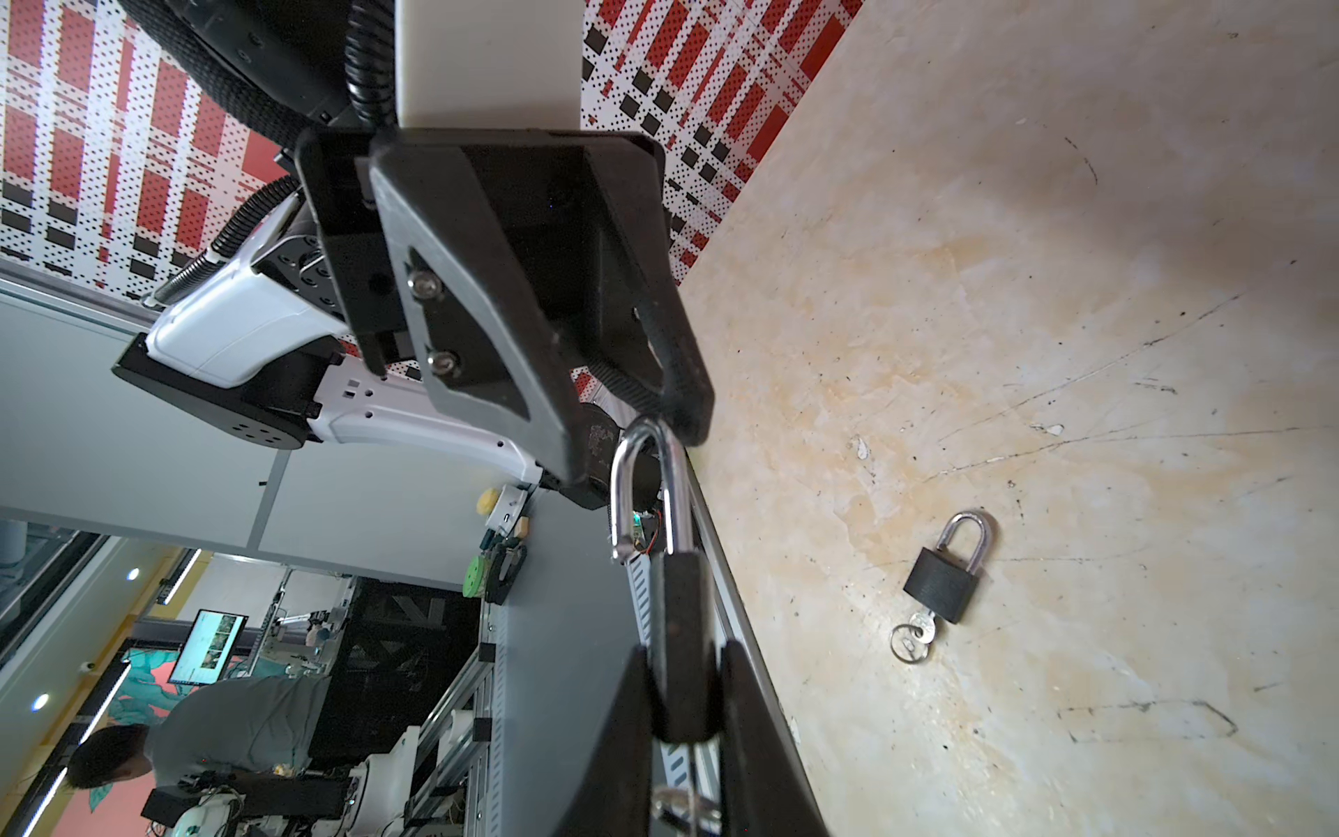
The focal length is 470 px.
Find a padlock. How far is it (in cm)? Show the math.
Position in the image: (941, 585)
Edge pixels: (928, 609), (976, 511)
Size in the image = √((976 − 928)² + (609 − 511)²) = 109 px
Actual size ≈ 6.1 cm
Distance = focal length × actual size ÷ size in the image = 470 × 6.1 ÷ 109 = 26.3 cm
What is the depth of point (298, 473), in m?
0.793
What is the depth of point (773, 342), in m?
0.479
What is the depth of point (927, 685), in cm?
26.8
